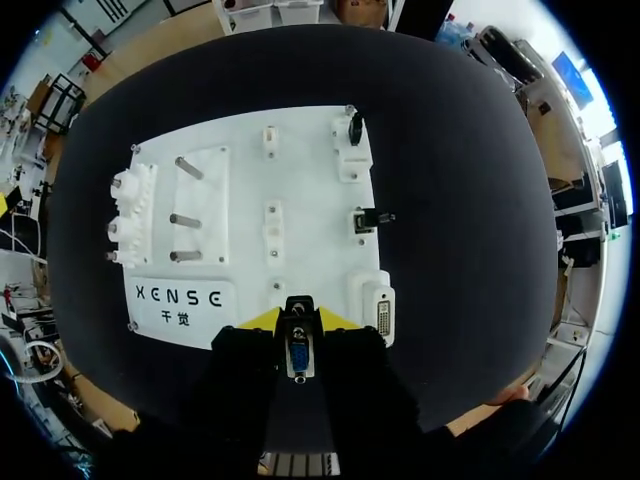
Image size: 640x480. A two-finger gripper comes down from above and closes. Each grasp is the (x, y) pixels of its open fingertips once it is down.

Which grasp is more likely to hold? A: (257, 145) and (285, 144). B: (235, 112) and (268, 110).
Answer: A

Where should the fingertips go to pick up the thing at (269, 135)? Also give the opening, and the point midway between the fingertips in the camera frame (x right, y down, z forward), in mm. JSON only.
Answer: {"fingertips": [[253, 145], [290, 144]], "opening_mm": 38, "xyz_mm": [-36, -88, 195]}

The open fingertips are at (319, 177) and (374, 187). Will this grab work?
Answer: No

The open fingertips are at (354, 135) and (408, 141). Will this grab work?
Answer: No

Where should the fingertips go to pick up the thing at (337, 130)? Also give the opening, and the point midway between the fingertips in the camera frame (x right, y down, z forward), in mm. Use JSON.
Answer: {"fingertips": [[324, 146], [379, 135]], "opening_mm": 54, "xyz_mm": [40, -83, 173]}

